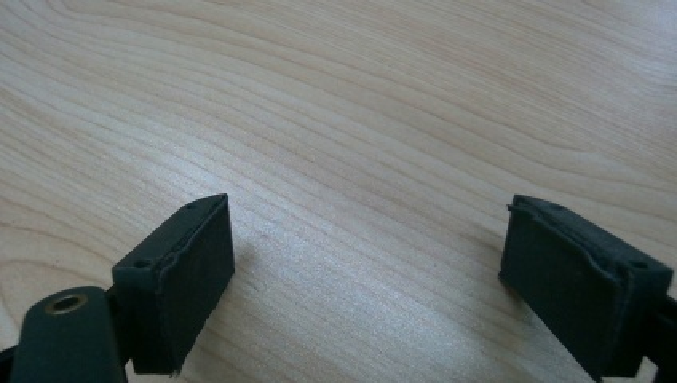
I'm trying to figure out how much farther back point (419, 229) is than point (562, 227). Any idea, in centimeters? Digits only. 3.8
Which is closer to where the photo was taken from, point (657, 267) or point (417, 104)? point (657, 267)
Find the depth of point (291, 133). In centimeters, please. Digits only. 12.5
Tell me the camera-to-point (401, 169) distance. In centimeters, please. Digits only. 11.8
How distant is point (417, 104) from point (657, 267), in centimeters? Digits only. 9.0
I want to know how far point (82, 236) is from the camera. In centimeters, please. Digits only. 10.5
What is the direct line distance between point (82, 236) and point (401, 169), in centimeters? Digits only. 10.3
